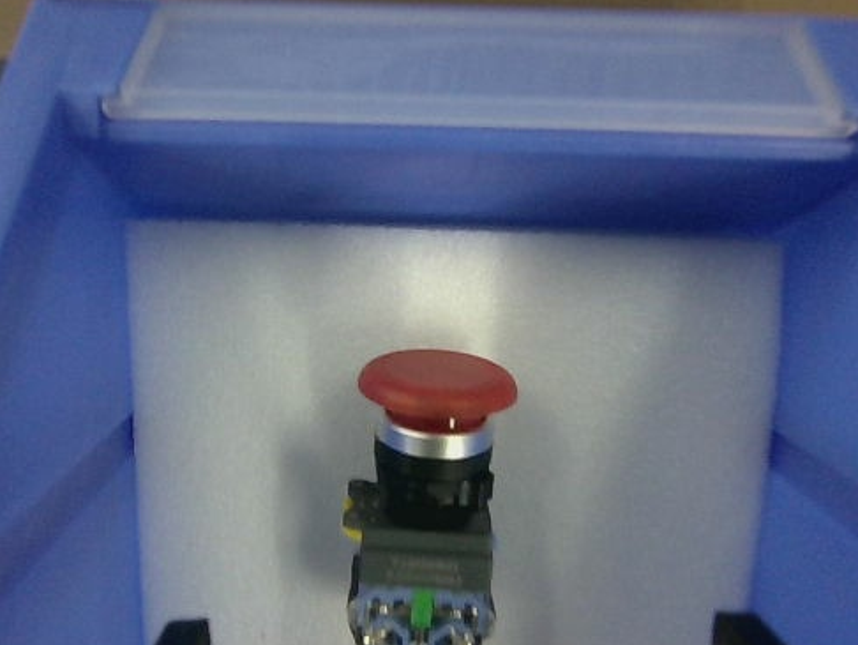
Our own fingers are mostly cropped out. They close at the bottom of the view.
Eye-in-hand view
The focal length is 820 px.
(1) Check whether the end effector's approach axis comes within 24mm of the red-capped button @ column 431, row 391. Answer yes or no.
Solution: No
